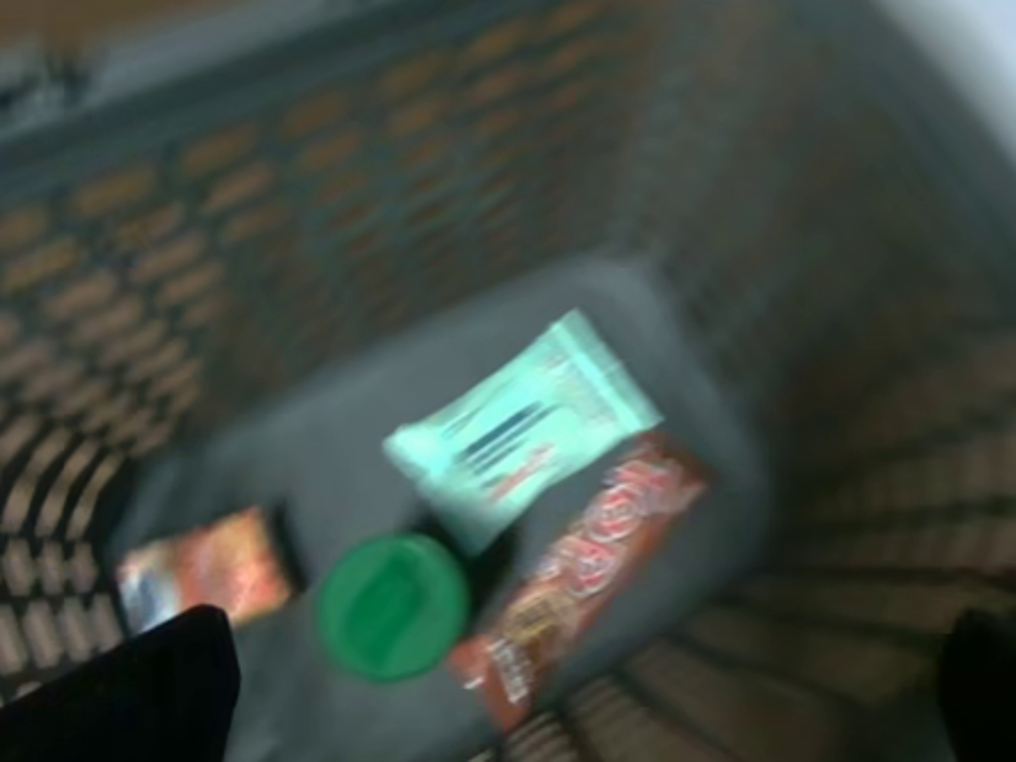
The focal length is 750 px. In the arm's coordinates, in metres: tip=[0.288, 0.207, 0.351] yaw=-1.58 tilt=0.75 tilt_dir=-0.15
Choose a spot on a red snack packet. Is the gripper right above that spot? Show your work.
Red snack packet: at (502, 662)
Where the gripper would land: (496, 616)
Offset right in the image ≈ 0.004 m
Offset up in the image ≈ -0.024 m
Image right, in the arm's axes = (cos(yaw), sin(yaw)) = (cos(-1.58), sin(-1.58)) = (-0.009, -1.000)
Image up, in the arm's axes = (-sin(yaw), cos(yaw)) = (1.000, -0.009)
Move = offset right * image right + offset up * image up = 0.004 * (-0.009, -1.000) + (-0.024) * (1.000, -0.009) = (-0.024, -0.004) m
Target = tip + move = (0.288, 0.207) + (-0.024, -0.004) = (0.264, 0.203) m
Length of the move = sqrt((-0.024)^2 + (-0.004)^2) = 0.024 m
Lined up (within 0.02 m)? 0.024 >= 0.02, so no
